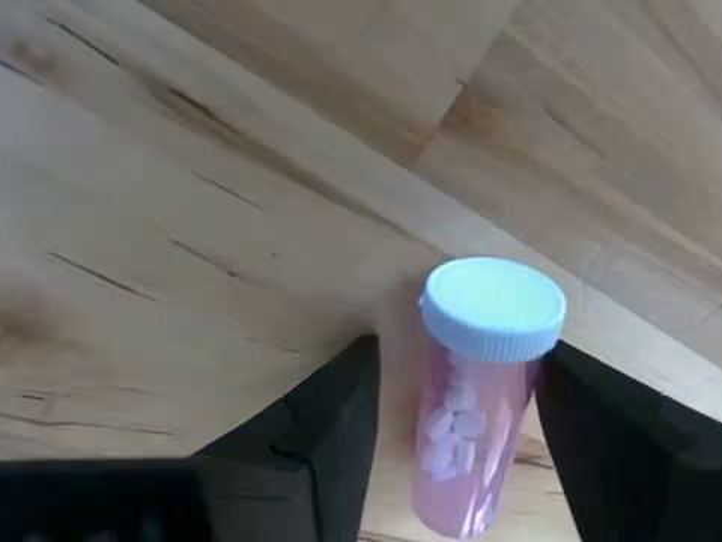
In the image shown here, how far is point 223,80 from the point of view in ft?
0.240

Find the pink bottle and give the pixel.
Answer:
(471, 395)

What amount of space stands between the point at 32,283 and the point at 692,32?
118 mm

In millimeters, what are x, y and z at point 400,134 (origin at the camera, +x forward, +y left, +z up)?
(80, -7, 22)

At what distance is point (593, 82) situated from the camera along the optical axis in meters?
0.080

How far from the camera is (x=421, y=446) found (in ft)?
0.334

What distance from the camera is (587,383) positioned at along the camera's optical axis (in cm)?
7.6

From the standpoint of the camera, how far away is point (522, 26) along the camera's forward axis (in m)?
0.074

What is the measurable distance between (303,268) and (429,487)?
5.5cm

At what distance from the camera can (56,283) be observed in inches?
3.34

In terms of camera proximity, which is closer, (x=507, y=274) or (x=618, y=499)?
(x=618, y=499)

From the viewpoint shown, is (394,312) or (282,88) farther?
(394,312)

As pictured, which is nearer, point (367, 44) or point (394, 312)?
point (367, 44)

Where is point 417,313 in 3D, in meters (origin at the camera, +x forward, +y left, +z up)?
(0.098, -0.012, -0.009)

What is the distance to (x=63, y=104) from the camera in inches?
2.84

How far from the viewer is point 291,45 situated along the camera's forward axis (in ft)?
0.236

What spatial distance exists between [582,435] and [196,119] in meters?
0.079

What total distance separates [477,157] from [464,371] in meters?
0.038
